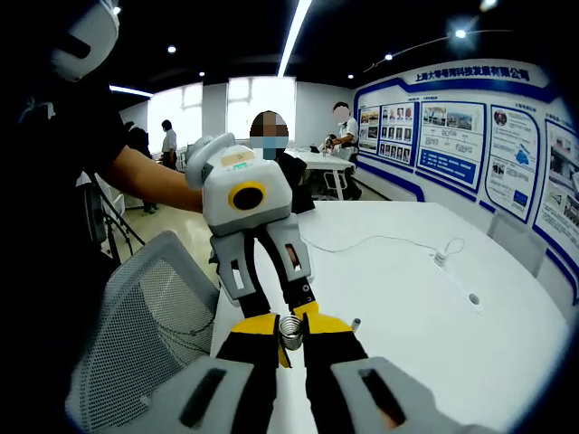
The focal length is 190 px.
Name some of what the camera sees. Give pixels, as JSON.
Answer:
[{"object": "short upright metal stub", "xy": [355, 323]}]

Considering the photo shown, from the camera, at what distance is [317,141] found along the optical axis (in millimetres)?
4444

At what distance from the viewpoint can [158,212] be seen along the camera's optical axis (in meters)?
2.724

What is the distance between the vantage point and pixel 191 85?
3.299m

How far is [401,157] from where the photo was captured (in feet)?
9.093

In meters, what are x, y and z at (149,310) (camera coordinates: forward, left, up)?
(0.205, 0.216, -0.131)

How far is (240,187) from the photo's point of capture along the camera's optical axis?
12.8 centimetres

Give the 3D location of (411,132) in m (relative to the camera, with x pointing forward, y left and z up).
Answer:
(2.380, -1.903, 1.467)

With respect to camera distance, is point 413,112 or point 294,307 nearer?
point 294,307

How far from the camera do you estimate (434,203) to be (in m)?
0.965

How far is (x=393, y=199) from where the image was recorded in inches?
125.52

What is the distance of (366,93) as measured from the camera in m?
3.402

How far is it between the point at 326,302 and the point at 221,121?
474.8 cm

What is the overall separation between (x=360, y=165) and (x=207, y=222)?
186.27 inches

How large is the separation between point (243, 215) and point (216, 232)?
0.032 meters

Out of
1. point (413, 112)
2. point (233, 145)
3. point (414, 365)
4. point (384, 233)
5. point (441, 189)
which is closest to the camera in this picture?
point (233, 145)

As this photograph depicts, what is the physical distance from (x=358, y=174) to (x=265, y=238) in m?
4.795

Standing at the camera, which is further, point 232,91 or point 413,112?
point 232,91
